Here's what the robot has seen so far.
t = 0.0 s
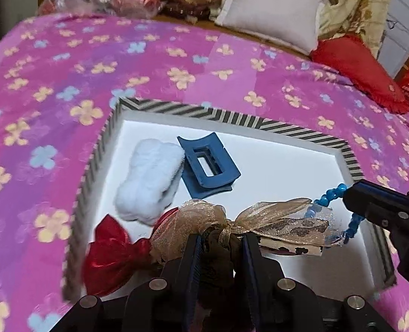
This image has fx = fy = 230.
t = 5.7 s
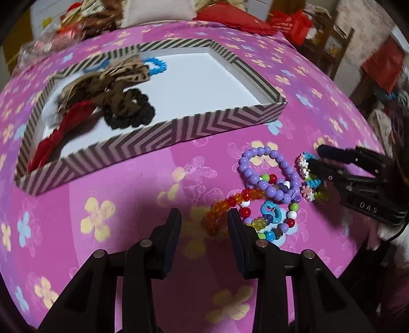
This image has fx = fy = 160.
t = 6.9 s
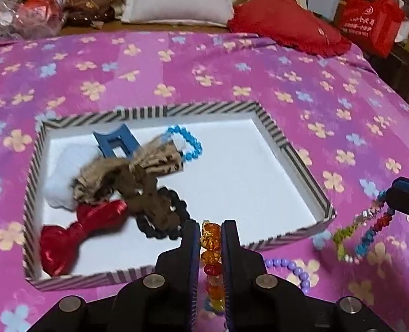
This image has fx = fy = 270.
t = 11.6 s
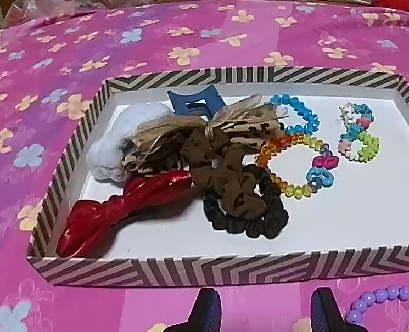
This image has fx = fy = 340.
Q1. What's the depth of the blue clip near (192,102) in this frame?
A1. Around 32.6 centimetres.

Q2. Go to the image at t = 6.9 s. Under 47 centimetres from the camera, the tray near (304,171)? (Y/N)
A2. Y.

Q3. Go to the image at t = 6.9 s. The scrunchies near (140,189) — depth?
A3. Depth: 29.3 centimetres.

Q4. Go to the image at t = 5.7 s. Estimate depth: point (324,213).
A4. Approximately 14.8 centimetres.

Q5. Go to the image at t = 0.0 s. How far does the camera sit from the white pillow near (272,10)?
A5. Looks like 69.8 centimetres.

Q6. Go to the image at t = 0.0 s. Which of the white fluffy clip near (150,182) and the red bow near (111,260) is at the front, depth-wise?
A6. Going with the red bow.

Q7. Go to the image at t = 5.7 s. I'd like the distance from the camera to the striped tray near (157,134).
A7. Approximately 13.1 centimetres.

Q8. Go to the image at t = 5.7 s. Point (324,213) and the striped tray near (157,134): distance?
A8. It comes to 20.4 centimetres.

